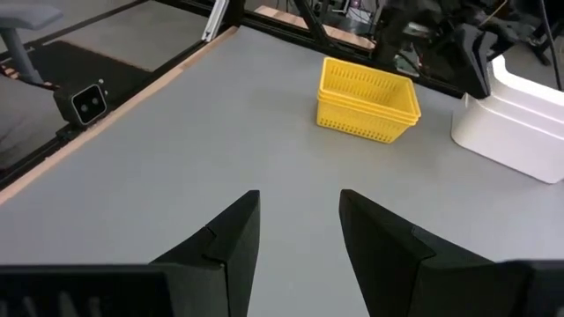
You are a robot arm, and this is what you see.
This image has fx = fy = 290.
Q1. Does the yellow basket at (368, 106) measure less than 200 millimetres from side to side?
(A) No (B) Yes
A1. B

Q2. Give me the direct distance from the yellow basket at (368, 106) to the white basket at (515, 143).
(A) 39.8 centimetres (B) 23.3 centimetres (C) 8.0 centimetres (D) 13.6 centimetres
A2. B

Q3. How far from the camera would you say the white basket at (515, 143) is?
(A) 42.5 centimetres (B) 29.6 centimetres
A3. A

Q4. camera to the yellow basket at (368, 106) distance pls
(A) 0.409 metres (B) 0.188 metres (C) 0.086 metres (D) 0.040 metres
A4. A

